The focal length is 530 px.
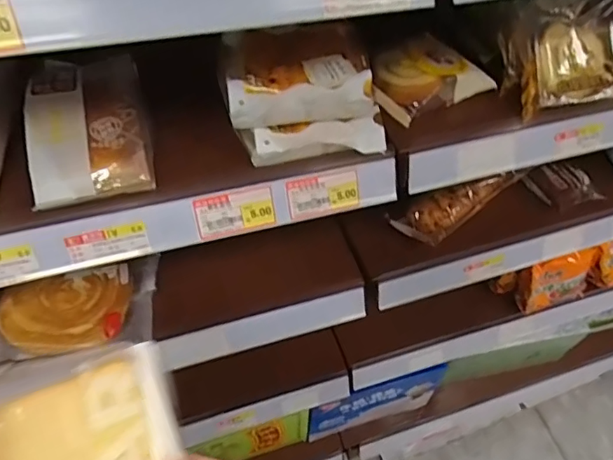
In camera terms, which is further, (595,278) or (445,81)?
(595,278)

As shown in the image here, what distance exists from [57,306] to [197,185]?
0.260m

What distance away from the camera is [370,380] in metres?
0.990

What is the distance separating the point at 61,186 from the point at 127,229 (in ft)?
0.207

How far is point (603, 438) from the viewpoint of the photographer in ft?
4.539

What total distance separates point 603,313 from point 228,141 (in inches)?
41.17

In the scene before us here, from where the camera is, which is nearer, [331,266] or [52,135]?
[52,135]

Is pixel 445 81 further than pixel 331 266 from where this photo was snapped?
No

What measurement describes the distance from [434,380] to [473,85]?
724 millimetres

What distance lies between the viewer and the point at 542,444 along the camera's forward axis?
1325mm

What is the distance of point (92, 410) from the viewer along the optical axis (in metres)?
0.241

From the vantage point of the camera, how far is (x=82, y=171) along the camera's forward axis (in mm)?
426

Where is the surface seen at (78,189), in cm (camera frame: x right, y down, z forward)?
(-17.5, -3.1, 41.9)

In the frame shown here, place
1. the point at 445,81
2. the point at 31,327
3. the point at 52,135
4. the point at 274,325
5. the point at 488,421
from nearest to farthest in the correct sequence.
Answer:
the point at 52,135 < the point at 445,81 < the point at 31,327 < the point at 274,325 < the point at 488,421

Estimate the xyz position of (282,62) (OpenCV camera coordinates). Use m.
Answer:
(-0.020, -0.145, 0.458)

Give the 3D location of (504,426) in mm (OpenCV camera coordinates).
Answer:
(506, 502, 1319)

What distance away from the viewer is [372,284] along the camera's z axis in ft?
2.275

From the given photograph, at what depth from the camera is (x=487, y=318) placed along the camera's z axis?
1027mm

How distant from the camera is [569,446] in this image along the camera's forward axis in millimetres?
1353

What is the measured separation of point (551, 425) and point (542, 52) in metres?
1.176

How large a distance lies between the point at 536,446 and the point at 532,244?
0.846m

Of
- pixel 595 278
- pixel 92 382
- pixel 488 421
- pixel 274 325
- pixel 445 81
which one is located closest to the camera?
pixel 92 382

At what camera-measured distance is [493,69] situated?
57.1cm
